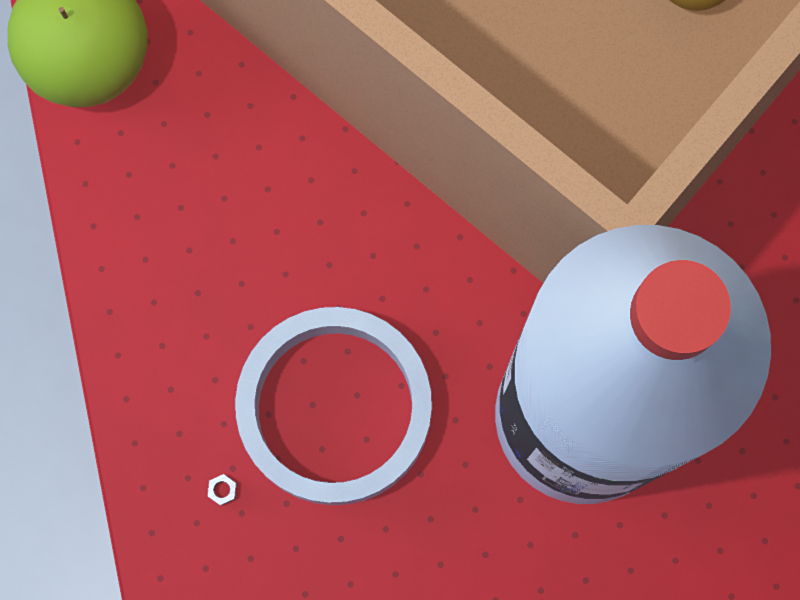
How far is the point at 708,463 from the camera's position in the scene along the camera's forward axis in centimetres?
85.0

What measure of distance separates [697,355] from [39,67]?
40.3 centimetres

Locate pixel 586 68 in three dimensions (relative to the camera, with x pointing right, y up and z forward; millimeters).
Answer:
(95, 118, 883)

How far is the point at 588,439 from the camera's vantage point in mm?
616

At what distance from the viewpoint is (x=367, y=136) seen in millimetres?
876

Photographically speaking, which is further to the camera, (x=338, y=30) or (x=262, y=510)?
(x=262, y=510)

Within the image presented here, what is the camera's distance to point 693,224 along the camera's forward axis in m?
0.871

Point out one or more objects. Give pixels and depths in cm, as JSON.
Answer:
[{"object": "bottle", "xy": [631, 364], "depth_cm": 57.7}]

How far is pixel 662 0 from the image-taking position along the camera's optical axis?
2.916 ft

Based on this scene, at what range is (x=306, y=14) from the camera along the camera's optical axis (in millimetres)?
757

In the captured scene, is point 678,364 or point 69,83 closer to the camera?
point 678,364

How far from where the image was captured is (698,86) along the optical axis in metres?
0.881

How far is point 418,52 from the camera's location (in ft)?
2.330

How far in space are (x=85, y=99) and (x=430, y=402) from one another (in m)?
0.224

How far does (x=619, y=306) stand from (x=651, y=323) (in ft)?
0.102

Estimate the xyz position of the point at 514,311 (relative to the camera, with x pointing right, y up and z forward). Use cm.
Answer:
(5.7, -0.6, 86.4)

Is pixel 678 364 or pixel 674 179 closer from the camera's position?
pixel 678 364

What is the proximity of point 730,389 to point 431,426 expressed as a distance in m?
0.275
